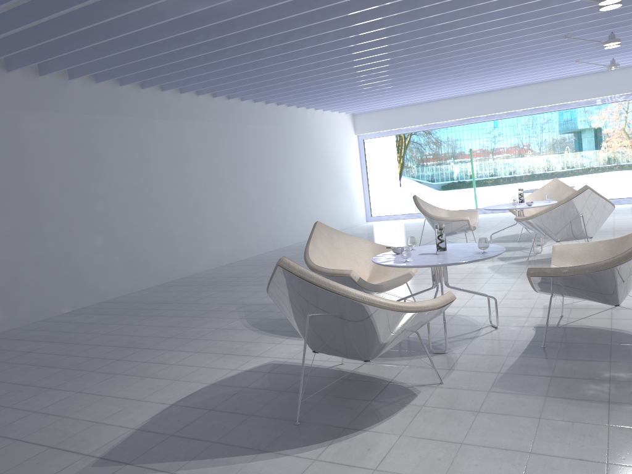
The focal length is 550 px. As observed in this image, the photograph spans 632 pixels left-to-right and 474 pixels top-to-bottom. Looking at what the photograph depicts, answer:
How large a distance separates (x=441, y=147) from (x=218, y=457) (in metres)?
12.0

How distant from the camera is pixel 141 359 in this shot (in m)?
3.74

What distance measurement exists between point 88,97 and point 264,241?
373 cm

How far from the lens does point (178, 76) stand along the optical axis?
6.54 meters

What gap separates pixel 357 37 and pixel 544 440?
4.71 m

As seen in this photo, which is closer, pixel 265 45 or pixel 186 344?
pixel 186 344

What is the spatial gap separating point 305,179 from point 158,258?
13.3 feet

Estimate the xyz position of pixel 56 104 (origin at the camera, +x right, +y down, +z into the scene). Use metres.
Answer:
(-2.74, -1.40, 5.79)

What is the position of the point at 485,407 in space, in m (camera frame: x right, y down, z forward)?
(0.75, 0.75, 2.41)

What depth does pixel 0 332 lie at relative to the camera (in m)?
5.11

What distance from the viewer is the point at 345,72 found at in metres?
7.38

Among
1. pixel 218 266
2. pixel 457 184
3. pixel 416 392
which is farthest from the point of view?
pixel 457 184

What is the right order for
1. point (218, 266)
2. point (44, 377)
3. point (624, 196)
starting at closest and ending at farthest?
point (44, 377), point (218, 266), point (624, 196)

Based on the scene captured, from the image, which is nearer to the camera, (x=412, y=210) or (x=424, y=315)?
(x=424, y=315)

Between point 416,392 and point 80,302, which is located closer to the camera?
point 416,392

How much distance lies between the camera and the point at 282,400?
9.03ft

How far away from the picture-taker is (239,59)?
6.09 m

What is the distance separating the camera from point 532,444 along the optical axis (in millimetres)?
2057

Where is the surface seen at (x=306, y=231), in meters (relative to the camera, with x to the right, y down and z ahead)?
(-0.18, -0.10, 10.25)

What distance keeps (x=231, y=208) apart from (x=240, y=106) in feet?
5.45

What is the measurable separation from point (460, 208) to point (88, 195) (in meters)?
9.38

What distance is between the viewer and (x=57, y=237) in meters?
5.72

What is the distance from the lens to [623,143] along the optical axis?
11.4 metres
